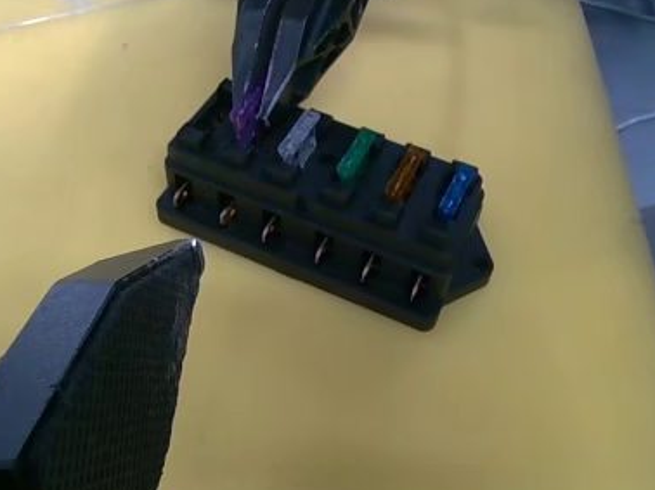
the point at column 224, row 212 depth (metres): 0.210
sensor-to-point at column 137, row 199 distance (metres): 0.236
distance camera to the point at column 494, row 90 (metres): 0.273
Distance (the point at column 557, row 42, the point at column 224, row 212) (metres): 0.180
